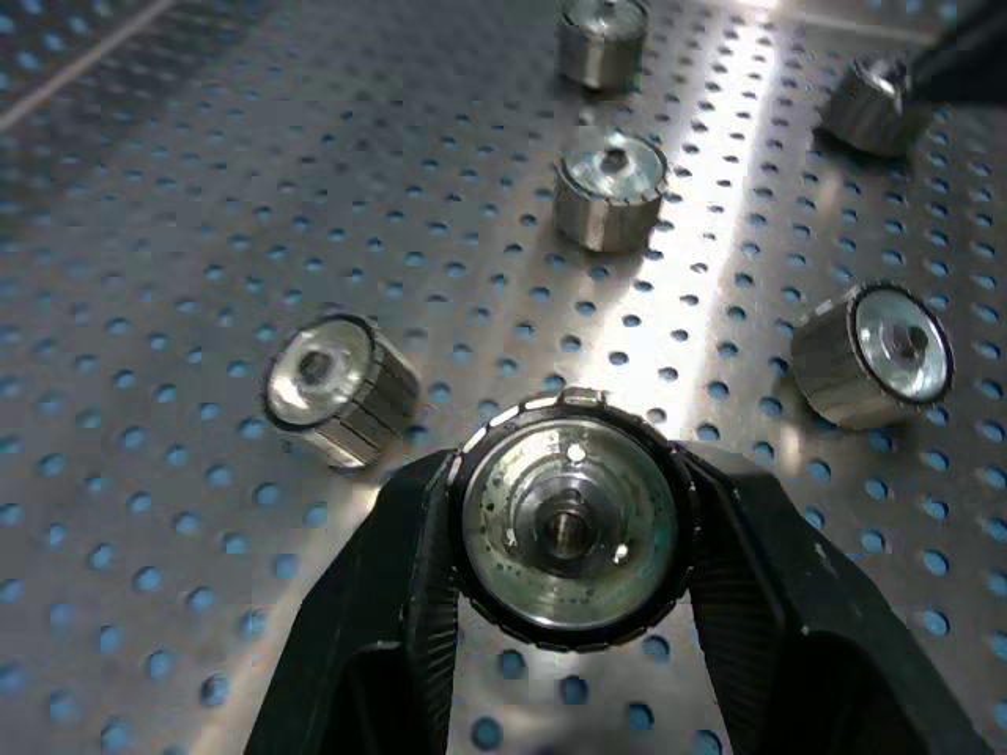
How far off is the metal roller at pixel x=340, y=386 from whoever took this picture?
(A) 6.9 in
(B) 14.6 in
(A) 6.9 in
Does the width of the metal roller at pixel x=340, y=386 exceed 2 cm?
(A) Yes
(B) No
(A) Yes
